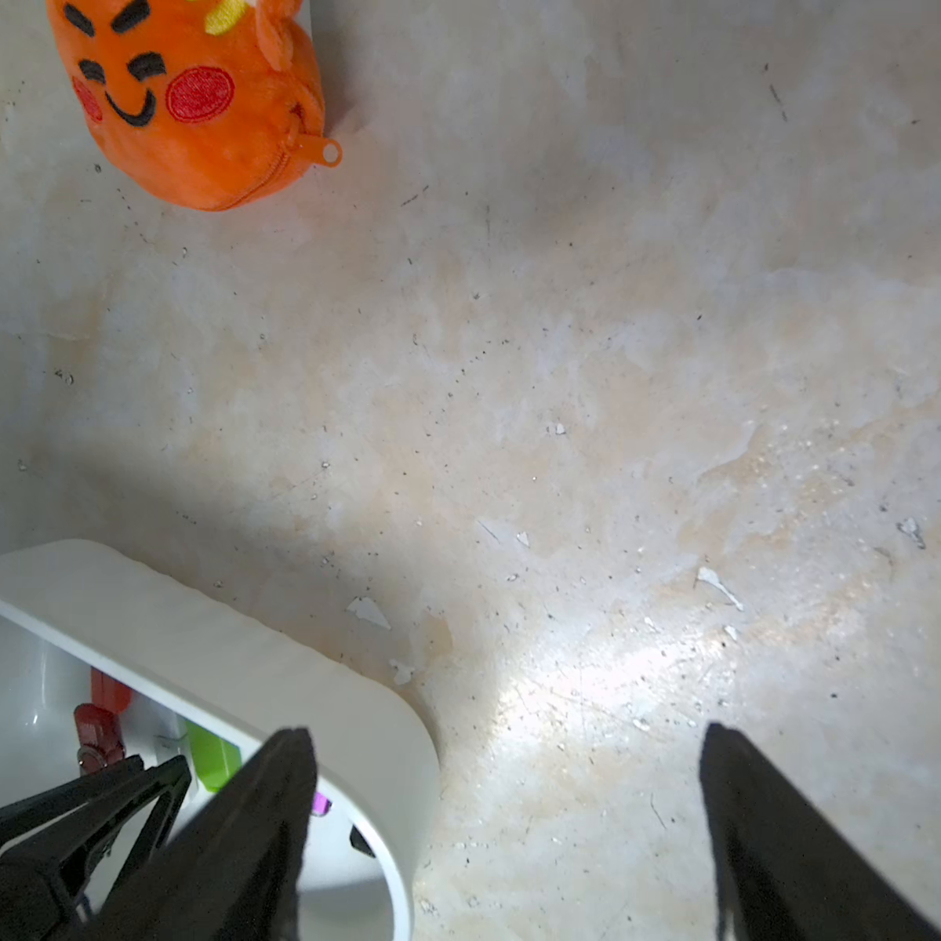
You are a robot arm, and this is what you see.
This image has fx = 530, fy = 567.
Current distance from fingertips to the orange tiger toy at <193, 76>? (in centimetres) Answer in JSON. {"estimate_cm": 18.6}
